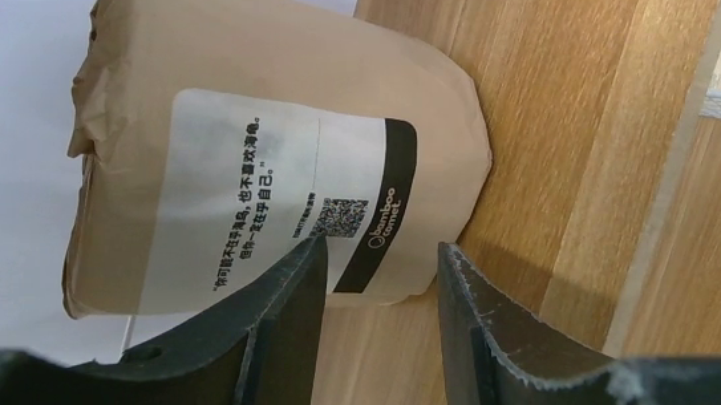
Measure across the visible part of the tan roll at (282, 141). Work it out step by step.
Real size ≈ 11.6 cm
Edges: (74, 133), (488, 150)
Size in pixels = √((488 − 74)² + (150 − 133)²) = 414 px
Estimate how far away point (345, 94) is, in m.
0.145
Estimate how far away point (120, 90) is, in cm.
11.2
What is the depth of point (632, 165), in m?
0.136
